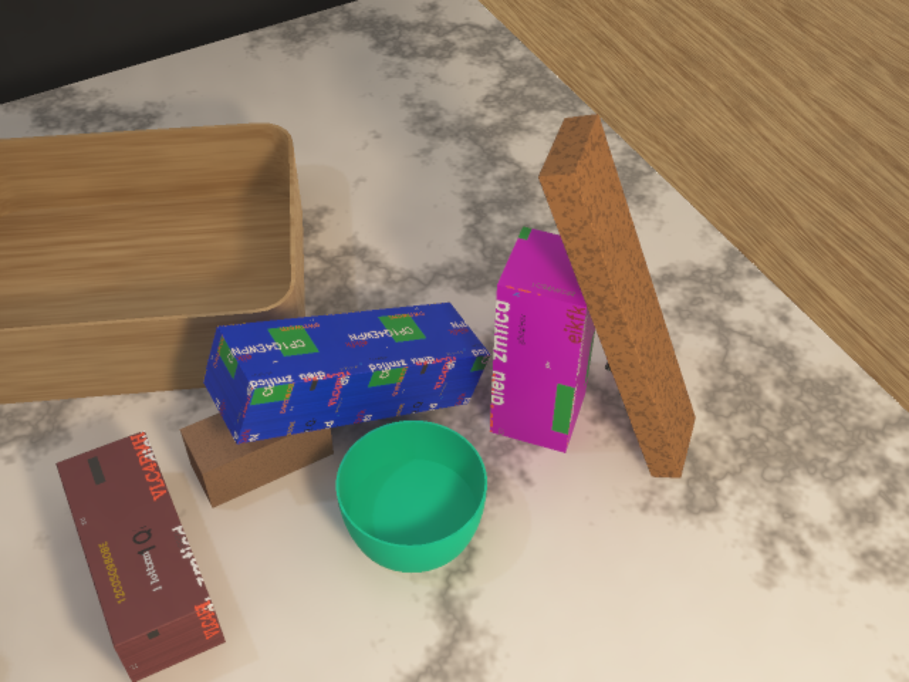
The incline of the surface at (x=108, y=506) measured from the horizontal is 0°.
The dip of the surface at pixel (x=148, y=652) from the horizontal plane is 90°.
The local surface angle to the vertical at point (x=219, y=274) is 90°.
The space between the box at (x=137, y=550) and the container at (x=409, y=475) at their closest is 93 millimetres.
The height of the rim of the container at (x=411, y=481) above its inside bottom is 37 millimetres.
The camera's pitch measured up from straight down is 41°.
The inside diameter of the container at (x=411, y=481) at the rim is 93 millimetres.
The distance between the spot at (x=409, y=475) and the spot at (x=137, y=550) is 186 millimetres.
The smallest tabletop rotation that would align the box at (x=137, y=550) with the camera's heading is 27°.
